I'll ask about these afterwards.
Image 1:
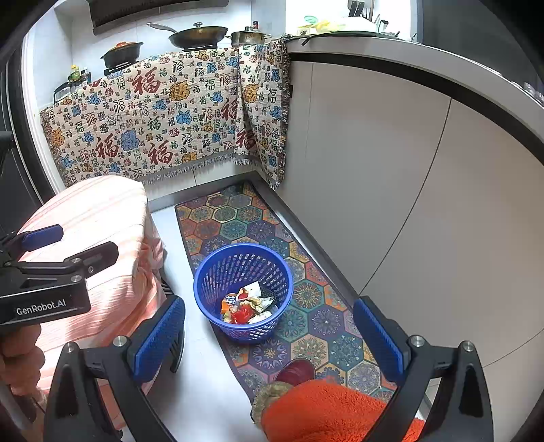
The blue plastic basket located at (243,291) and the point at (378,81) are 0.63 m apart.
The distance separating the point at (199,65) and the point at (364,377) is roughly 1.28 m.
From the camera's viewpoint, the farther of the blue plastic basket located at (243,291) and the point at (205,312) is the blue plastic basket located at (243,291).
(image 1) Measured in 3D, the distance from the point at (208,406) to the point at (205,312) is 0.35 m.
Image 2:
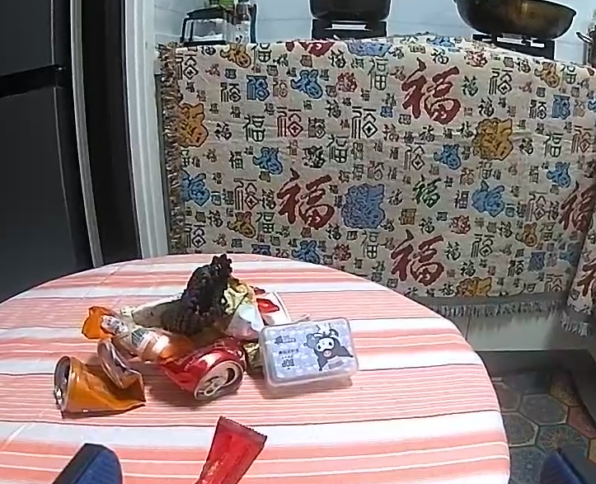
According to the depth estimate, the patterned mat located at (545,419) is 1.00 m from the camera.
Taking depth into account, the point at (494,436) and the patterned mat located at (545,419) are 0.75 m apart.
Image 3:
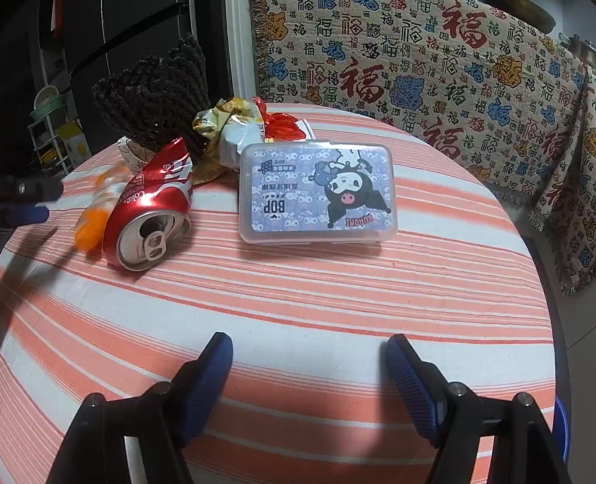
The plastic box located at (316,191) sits 0.13 m from the camera.
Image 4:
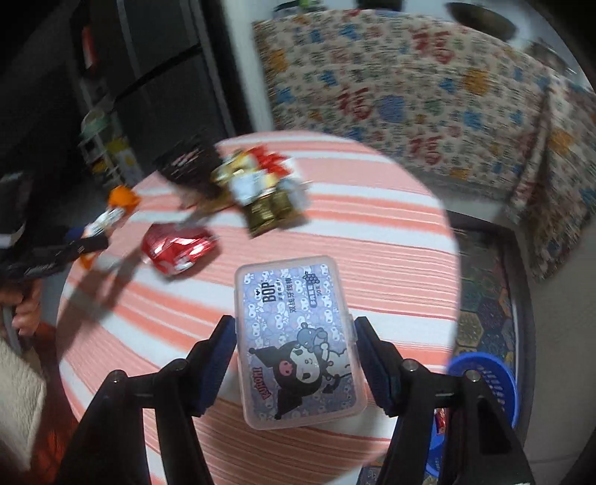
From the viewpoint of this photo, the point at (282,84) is 0.59 m away.
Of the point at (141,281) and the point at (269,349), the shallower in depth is the point at (269,349).
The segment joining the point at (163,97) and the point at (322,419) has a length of 1.11 m.
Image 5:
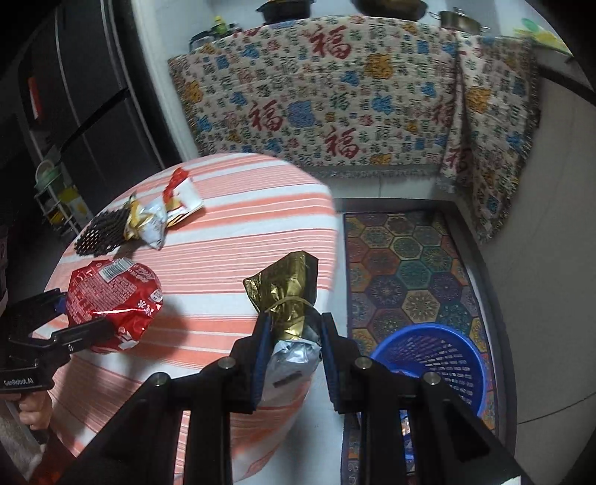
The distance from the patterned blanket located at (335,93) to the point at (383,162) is 0.28 m.
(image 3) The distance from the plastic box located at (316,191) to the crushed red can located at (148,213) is 0.10 m.
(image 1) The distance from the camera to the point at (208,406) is 0.44 m.
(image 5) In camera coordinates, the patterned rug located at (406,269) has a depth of 0.71 m.
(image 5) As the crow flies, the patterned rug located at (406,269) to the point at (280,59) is 0.77 m.
